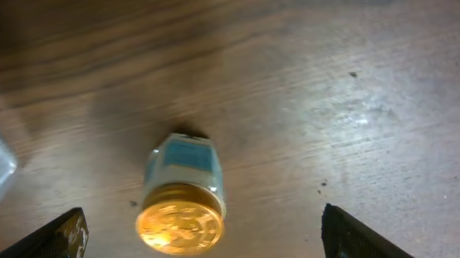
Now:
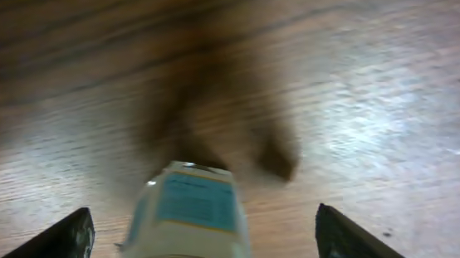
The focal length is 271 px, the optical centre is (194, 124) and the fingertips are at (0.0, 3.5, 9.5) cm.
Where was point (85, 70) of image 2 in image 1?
[114, 73]
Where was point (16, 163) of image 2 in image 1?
[61, 140]
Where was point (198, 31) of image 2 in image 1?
[188, 47]
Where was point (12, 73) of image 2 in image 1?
[65, 76]
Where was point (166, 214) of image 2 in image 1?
[170, 161]
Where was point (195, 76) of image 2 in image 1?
[185, 75]
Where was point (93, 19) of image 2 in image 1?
[122, 41]
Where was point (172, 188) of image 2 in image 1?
[173, 148]
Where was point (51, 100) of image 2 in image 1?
[89, 94]
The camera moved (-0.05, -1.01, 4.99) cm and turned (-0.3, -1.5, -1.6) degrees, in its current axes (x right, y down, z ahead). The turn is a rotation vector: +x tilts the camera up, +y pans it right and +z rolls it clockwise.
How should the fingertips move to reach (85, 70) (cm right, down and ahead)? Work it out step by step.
Match in image 1: (114, 73)
Lens distortion: small
Without the rotation = (114, 73) rotated by (0.3, 1.5, 1.6) degrees = (123, 70)
Shift in x = 123 - 85 = 38 px
Pixels from centre = 123 - 194 = -71 px
Depth = (focal length · move right - pixels from centre · move ahead) / shift = (271 · (-0.05) - (-71) · 4.99) / 38 = (-13.55 - (-354.29)) / 38 = 340.74 / 38 = 9.0 cm
Right of the camera = (x - centre x) · depth / focal length = (85 - 194) · 9.0 / 271 = -3.6 cm
Down from the camera = (y - centre y) · depth / focal length = (70 - 124) · 9.0 / 271 = -1.8 cm
From the fingertips = (right, down, depth) - fingertips = (-3.6, -1.8, 9.0) - (0.0, 3.5, 9.5) = (-3.6, -5.3, -0.5) cm
If I closed now, would that point be between the fingertips? no
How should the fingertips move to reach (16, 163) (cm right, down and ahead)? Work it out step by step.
Match in image 1: (61, 140)
Lens distortion: small
Without the rotation = (61, 140) rotated by (0.3, 1.5, 1.6) degrees = (69, 135)
Shift in x = 69 - 16 = 53 px
Pixels from centre = 69 - 194 = -125 px
Depth = (focal length · move right - pixels from centre · move ahead) / shift = (271 · (-0.05) - (-125) · 4.99) / 53 = (-13.55 - (-623.75)) / 53 = 610.2 / 53 = 11.5 cm
Right of the camera ≈ -7.7 cm
Down from the camera ≈ 1.7 cm
From the fingertips = (right, down, depth) - fingertips = (-7.7, 1.7, 11.5) - (0.0, 3.5, 9.5) = (-7.7, -1.8, 2.0) cm
If I closed now, would that point be between the fingertips? no
